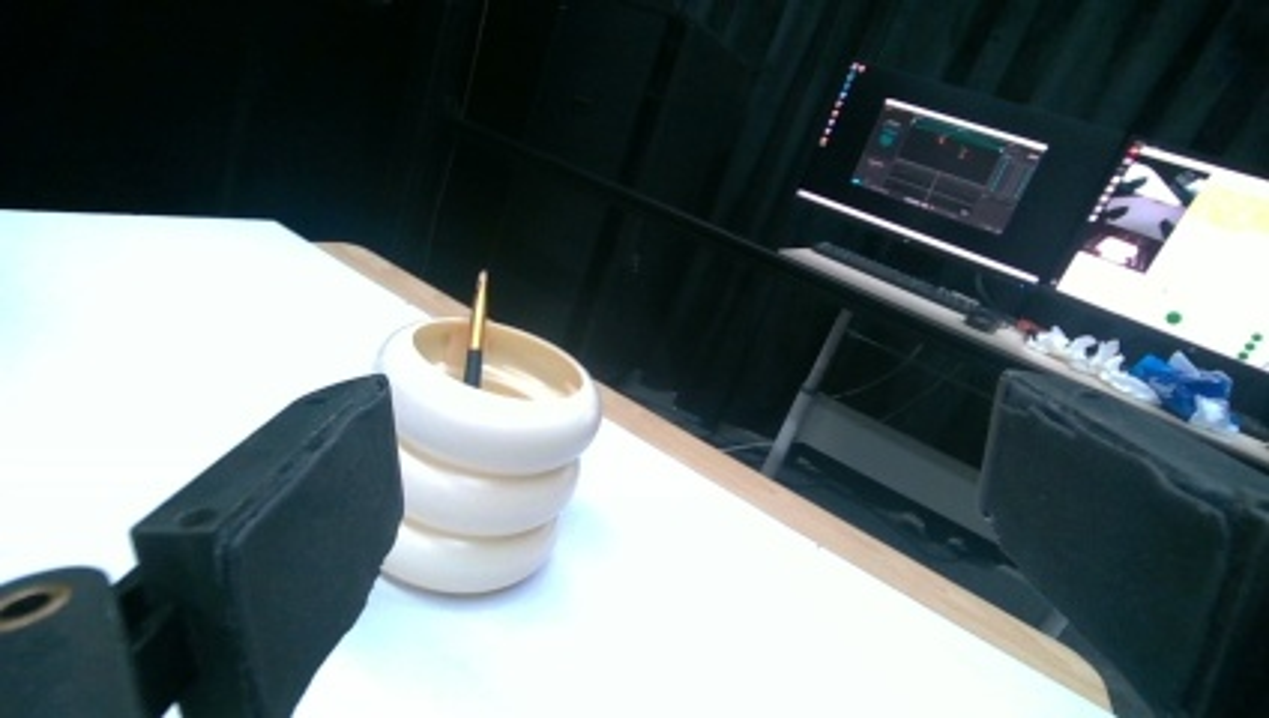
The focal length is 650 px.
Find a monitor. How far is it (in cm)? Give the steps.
Position in the image: (1168, 261)
Endpoints: (1161, 329), (1214, 164)
Span in pixels = √((1214 - 1161)² + (329 - 164)²) = 173 px
True span ≈ 34.2 cm
Distance = focal length · true span / span in pixels = 650 · 34.2 / 173 = 128.5 cm
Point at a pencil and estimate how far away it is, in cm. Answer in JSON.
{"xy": [477, 351], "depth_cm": 31.3}
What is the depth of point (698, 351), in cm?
227.9
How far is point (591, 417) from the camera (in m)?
0.286
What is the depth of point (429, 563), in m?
0.274
